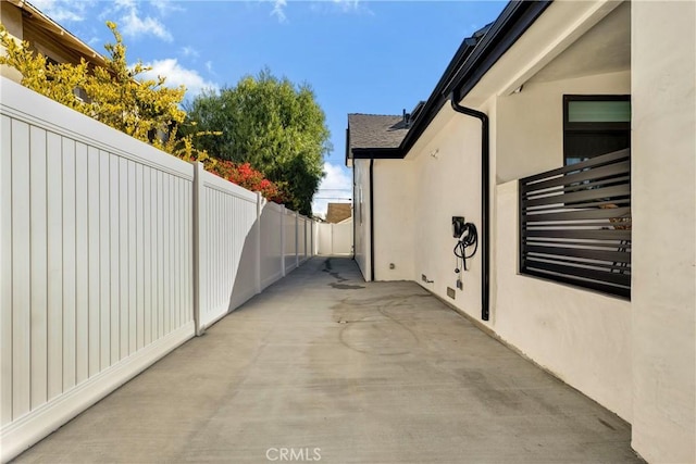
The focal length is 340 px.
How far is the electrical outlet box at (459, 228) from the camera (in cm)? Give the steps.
Edge pixels: (458, 216), (459, 237)
Actual size ≈ 31.7 cm
Apparent size = √((459 − 458)² + (237 − 216)²) = 21 px
Depth = focal length × actual size / apparent size = 340 × 31.7 / 21 = 513.2 cm
